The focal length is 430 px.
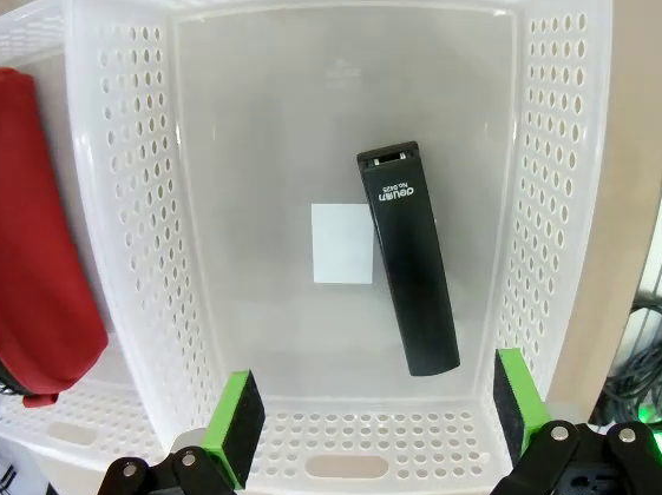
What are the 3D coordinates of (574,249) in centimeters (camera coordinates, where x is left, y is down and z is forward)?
(-10.4, 0.1, 16.3)

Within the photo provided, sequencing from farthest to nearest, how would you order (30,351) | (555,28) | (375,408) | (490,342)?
(375,408) → (490,342) → (30,351) → (555,28)

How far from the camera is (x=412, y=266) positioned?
200 millimetres

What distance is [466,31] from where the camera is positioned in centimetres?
19.3

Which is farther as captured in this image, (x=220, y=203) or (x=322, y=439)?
(x=322, y=439)

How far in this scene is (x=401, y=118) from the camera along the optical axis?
21.5cm

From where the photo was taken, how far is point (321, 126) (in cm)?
22.0

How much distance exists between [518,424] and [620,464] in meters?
0.033

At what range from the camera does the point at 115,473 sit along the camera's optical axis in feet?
0.291

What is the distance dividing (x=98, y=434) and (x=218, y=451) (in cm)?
24.1

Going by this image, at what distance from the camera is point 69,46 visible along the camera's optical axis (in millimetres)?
138

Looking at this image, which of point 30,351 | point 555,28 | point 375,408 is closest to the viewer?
point 555,28

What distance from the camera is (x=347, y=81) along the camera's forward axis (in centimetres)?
20.9

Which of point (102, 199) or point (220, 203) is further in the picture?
point (220, 203)

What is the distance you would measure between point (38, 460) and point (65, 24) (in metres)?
0.498

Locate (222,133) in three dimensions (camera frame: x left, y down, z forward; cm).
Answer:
(6.0, -6.2, 22.4)

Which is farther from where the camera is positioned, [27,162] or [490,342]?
[490,342]

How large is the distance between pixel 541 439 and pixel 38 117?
0.301m

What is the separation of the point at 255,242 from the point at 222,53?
4.30 inches

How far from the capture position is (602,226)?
23.2 centimetres

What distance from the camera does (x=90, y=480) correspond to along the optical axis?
387 mm

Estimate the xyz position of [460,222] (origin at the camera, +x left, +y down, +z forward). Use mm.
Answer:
(-74, -15, 236)

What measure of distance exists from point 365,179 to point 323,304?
97mm
